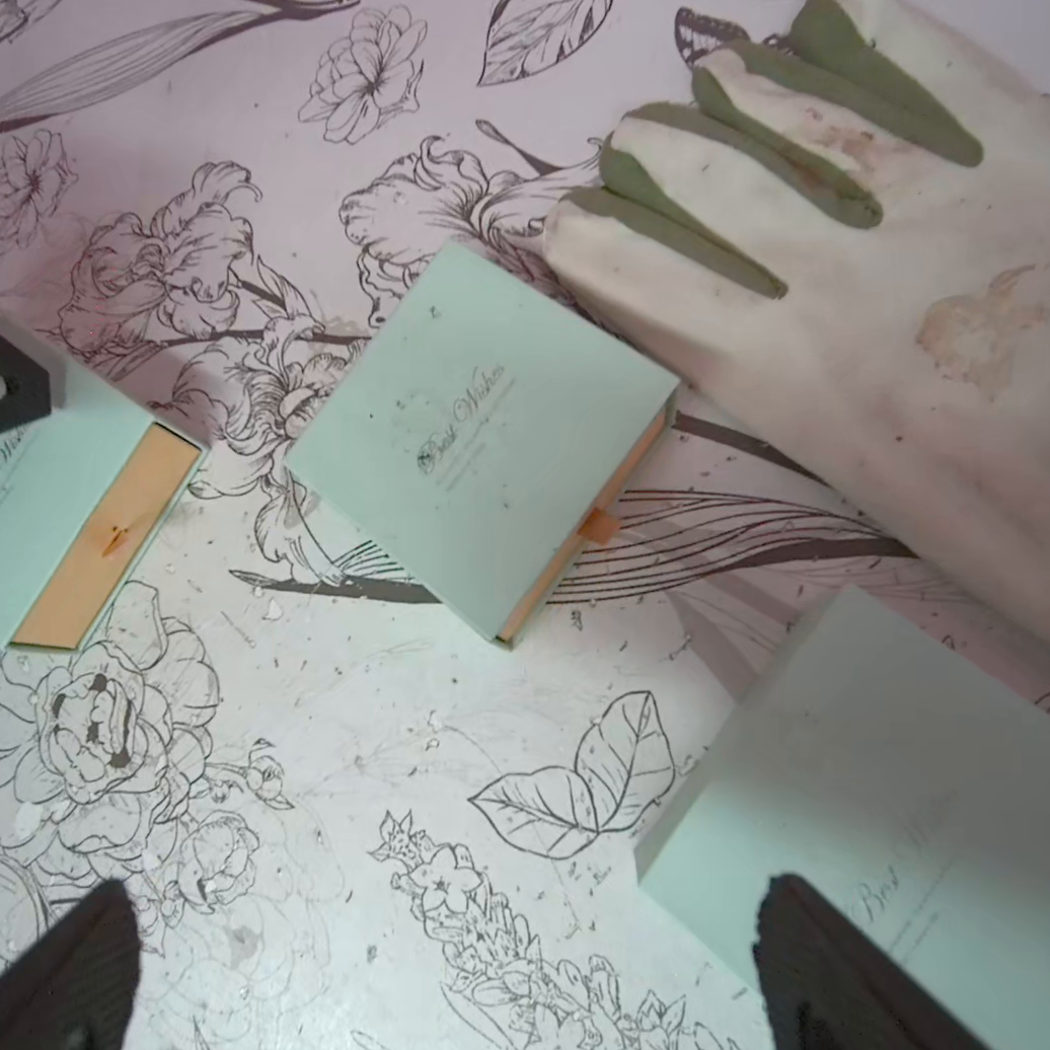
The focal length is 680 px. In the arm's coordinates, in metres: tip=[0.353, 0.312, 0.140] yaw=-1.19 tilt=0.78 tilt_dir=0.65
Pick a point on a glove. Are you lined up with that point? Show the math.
Glove: at (911, 334)
Spot straight below the gripper: (550, 823)
Gap right in the image: about 0.116 m
Gap up in the image: about 0.137 m
Image right, in the arm's axes = (cos(yaw), sin(yaw)) = (cos(-1.19), sin(-1.19)) = (0.372, -0.928)
Image up, in the arm's axes = (-sin(yaw), cos(yaw)) = (0.928, 0.372)
Move = gap right * image right + gap up * image up = 0.116 * (0.372, -0.928) + 0.137 * (0.928, 0.372) = (0.170, -0.057) m
New position = tip + move = (0.353, 0.312) + (0.170, -0.057) = (0.523, 0.255) m
Length of the move = sqrt(0.170^2 + (-0.057)^2) = 0.179 m
Lined up (within 0.02 m)? 0.179 >= 0.02, so no
